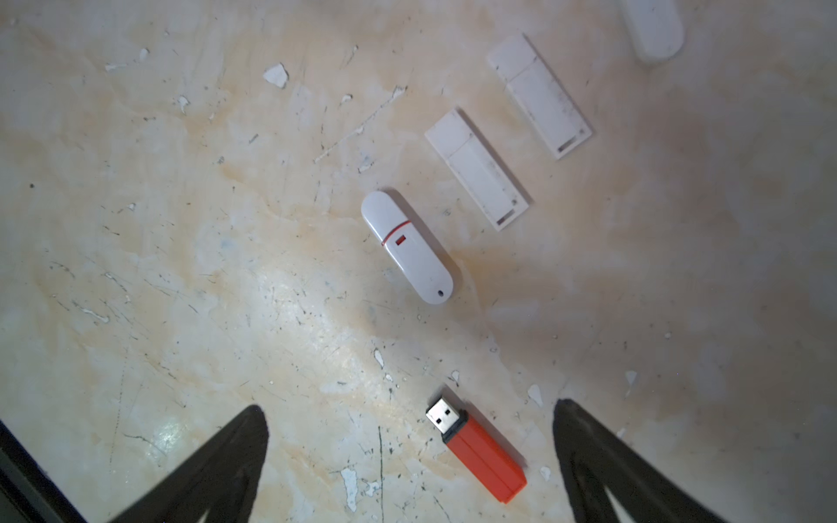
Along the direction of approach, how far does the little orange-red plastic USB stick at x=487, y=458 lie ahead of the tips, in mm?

20

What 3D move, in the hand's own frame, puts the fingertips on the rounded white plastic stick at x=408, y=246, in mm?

left 1, then up 27, then forward 64

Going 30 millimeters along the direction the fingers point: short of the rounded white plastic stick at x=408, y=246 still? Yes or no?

yes

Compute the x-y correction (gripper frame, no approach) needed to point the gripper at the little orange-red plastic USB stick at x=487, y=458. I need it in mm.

right 36, then down 55

